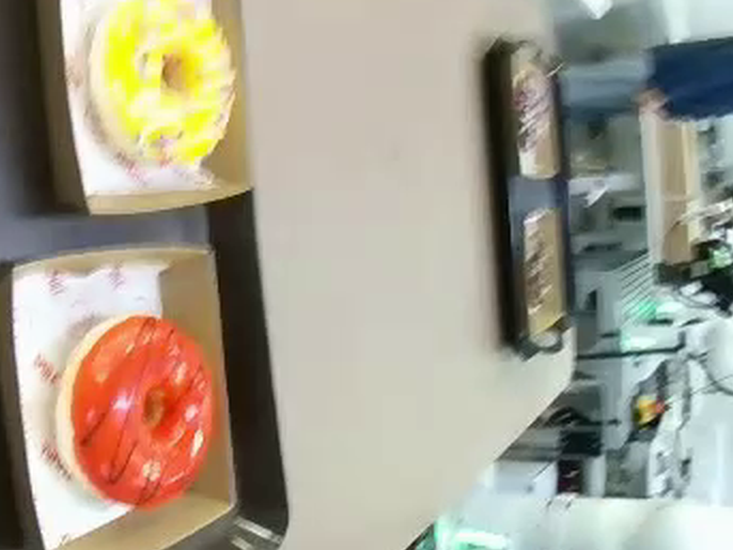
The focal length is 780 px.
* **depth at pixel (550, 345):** 39.4 in
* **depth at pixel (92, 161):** 14.6 in
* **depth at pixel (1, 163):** 12.9 in
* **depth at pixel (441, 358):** 29.5 in
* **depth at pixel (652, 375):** 109.5 in
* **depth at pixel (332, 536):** 22.2 in
